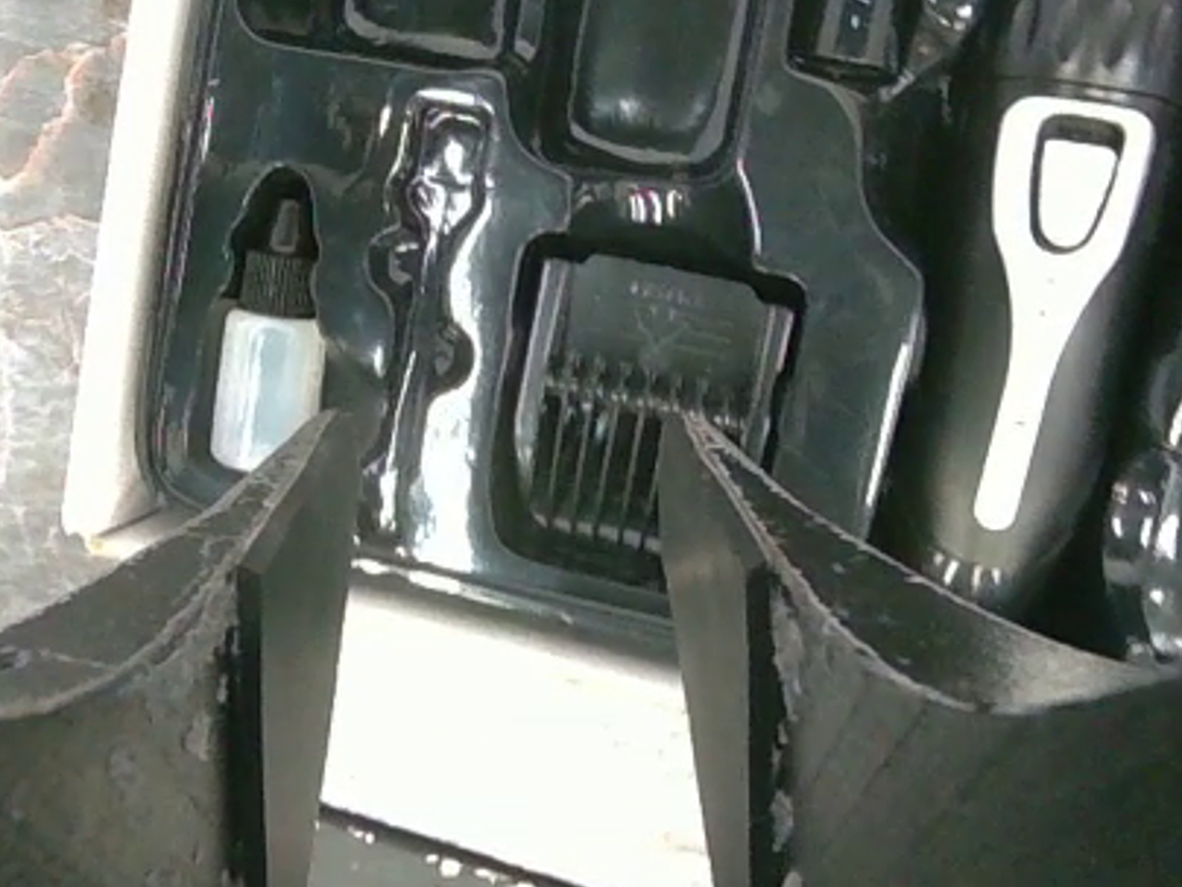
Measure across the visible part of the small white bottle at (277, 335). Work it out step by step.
True size ≈ 2.0 cm
Endpoints: (224, 330), (323, 340)
Size in the image = √((323 - 224)² + (340 - 330)²) = 100 px
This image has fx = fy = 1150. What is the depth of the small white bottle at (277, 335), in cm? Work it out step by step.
Distance from the camera = focal length · true size / size in the image = 1150 · 2.0 / 100 = 23.0 cm
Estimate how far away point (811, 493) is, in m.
0.206
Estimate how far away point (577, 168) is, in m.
0.210
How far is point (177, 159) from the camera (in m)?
0.223
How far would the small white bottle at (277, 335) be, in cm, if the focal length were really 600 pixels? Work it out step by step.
Distance from the camera = focal length · true size / size in the image = 600 · 2.0 / 100 = 12.0 cm
